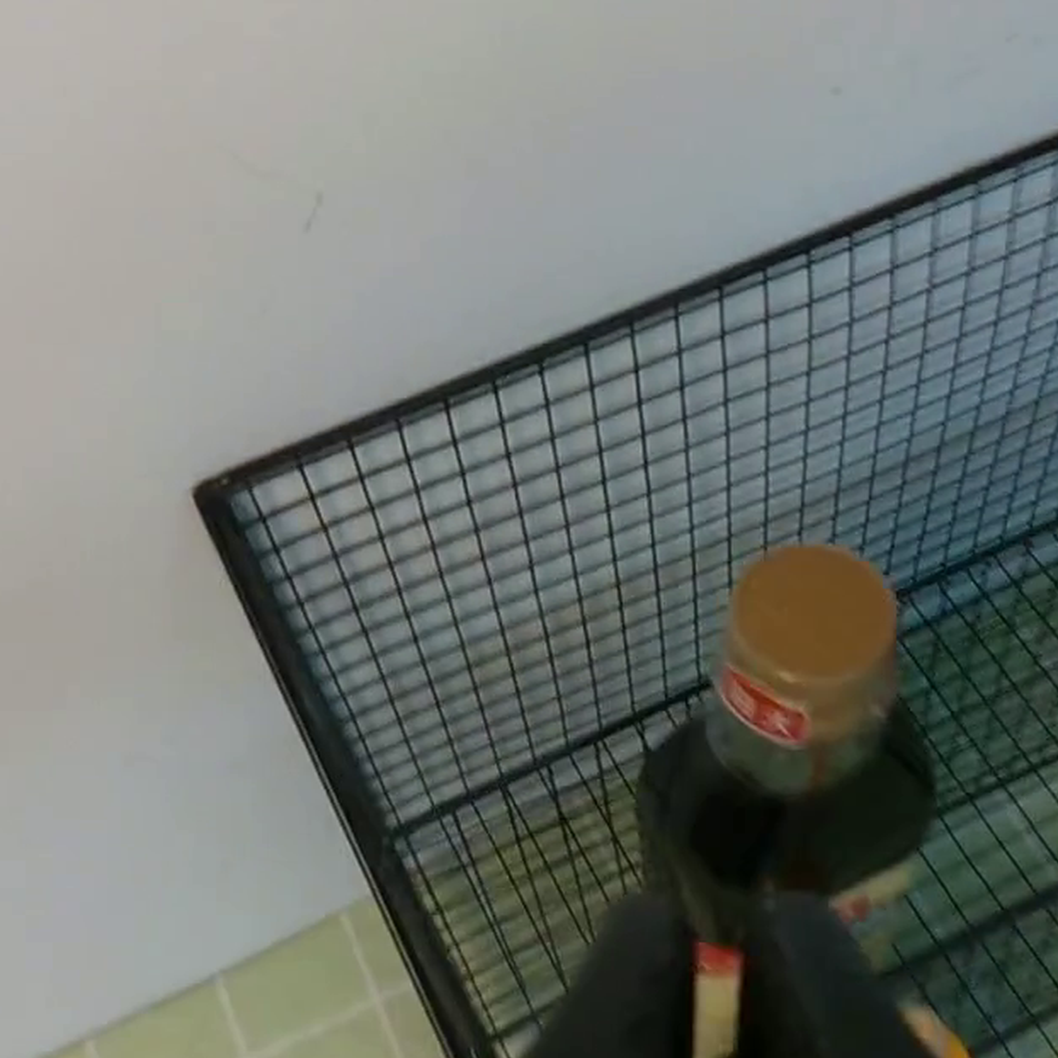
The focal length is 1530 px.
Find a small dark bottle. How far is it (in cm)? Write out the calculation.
Position in the image: (788, 783)
Endpoints: (640, 830), (929, 768)
Size in pixels = √((929 - 640)² + (830 - 768)²) = 296 px
Physical size ≈ 6.6 cm
Depth = focal length · physical size / size in pixels = 1530 · 6.6 / 296 = 34.1 cm
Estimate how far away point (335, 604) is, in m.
0.43
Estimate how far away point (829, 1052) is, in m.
0.09
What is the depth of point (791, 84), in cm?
36.7
